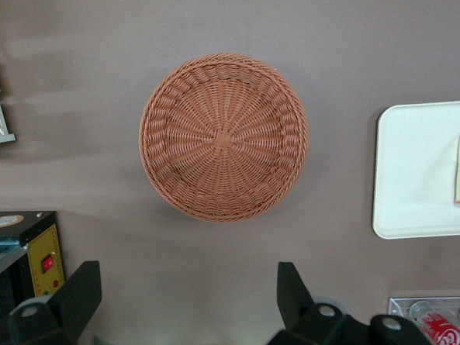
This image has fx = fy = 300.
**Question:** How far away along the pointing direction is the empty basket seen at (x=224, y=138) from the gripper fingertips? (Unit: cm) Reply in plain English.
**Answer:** Counting only the direction the gripper points, the empty basket seen at (x=224, y=138) is ahead of the jaw tips by 41.1 cm.

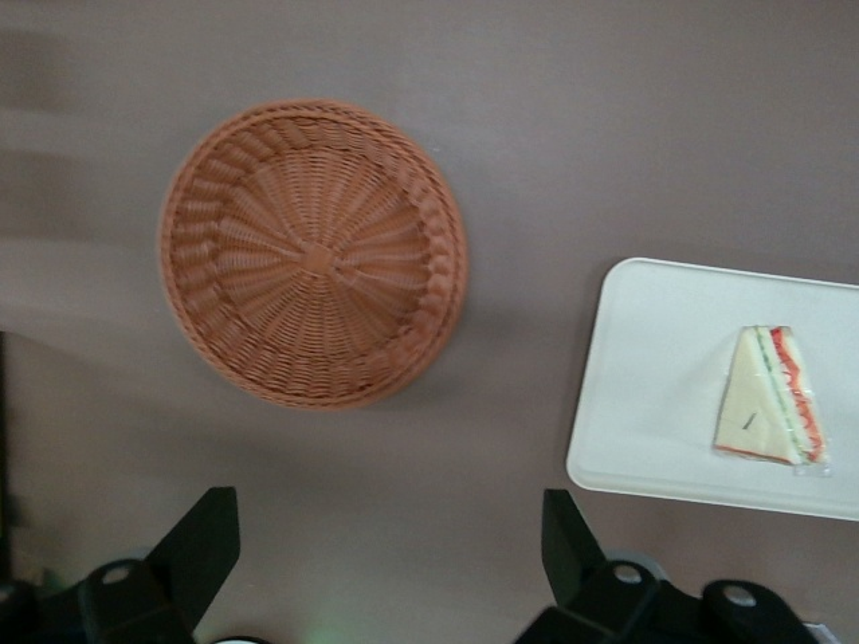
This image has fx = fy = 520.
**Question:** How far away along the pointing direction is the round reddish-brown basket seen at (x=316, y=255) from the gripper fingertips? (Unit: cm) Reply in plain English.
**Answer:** Counting only the direction the gripper points, the round reddish-brown basket seen at (x=316, y=255) is ahead of the jaw tips by 38.1 cm.

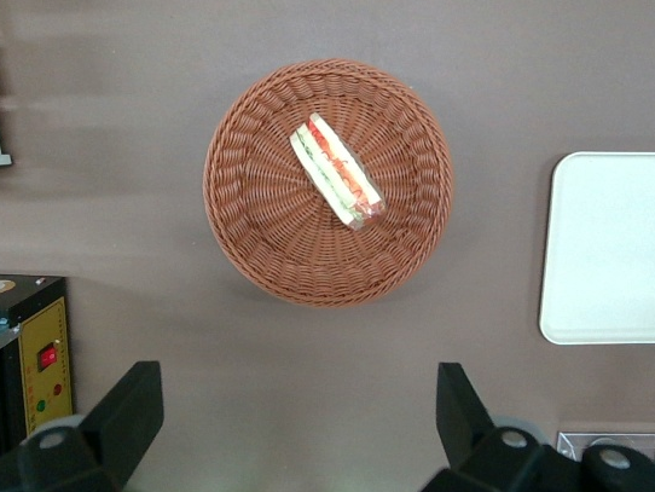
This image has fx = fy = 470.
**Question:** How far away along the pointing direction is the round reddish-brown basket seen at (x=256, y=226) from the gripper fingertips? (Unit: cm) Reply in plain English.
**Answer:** Counting only the direction the gripper points, the round reddish-brown basket seen at (x=256, y=226) is ahead of the jaw tips by 43.9 cm.

